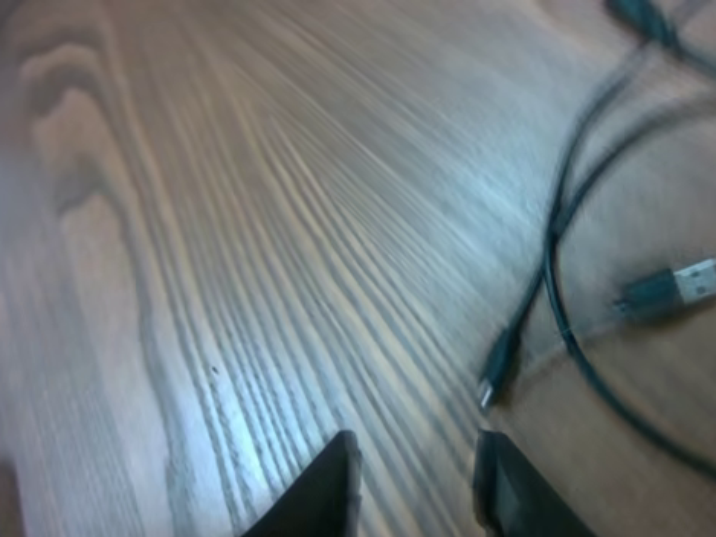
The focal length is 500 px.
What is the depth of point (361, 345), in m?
0.20
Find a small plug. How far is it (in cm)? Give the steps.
Position in the image: (670, 290)
Edges: (662, 270), (679, 312)
Apparent size = sqrt((679 - 662)^2 + (312 - 270)^2) = 45 px
Actual size ≈ 1.5 cm
Depth = focal length * actual size / apparent size = 500 * 1.5 / 45 = 16.7 cm
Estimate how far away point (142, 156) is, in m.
0.31
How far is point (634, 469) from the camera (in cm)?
15.0
